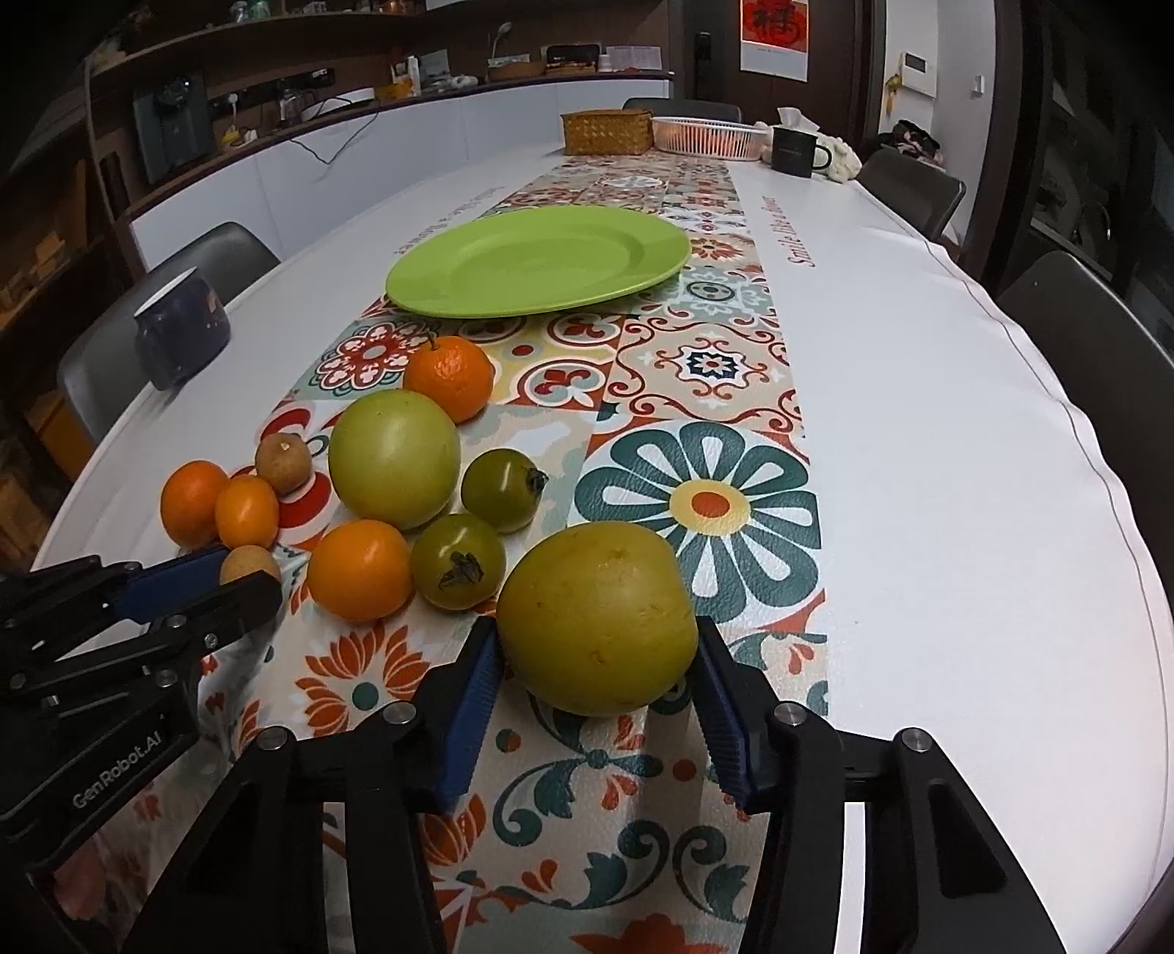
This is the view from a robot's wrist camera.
With focus locked on the big green fruit near [596, 627], does the tangerine near [446, 369] sit in front of the focus or behind the focus?
Behind the focus.

If the gripper traveled in a straight line from the camera to each object, which trip would be shorter, the big green fruit near [596, 627] or the tangerine near [446, 369]?
The big green fruit.

